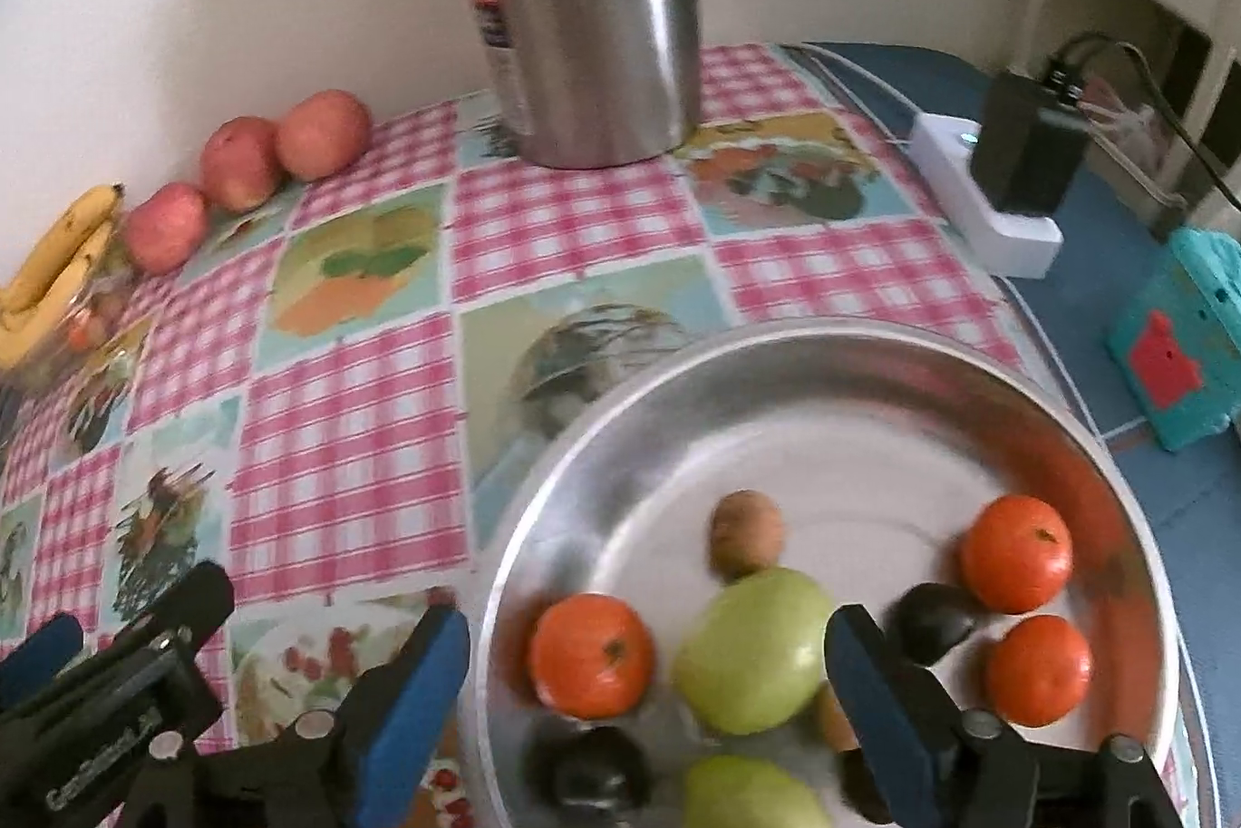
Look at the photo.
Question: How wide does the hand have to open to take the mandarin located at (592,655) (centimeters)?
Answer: Probably around 3.7 centimeters.

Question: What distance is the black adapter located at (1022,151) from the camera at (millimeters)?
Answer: The depth is 177 millimeters.

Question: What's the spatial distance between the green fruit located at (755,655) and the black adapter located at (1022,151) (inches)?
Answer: Straight line: 9.5 inches.

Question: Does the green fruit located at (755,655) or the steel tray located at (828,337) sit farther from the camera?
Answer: The steel tray sits farther back.

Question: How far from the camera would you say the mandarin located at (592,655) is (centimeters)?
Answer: Its depth is about 14.4 centimeters.

